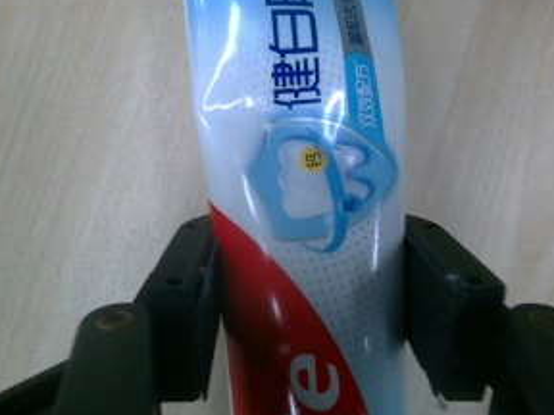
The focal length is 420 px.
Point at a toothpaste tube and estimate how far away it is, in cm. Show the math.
Pixel: (297, 56)
Opposite edges: (214, 221), (403, 219)
Apparent span = sqrt((403 - 214)^2 + (221 - 219)^2) = 189 px
Real span: about 3.6 cm
Depth = focal length * real span / apparent span = 420 * 3.6 / 189 = 8.0 cm
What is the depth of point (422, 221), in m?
0.088
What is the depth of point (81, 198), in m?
0.107
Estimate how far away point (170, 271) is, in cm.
7.2
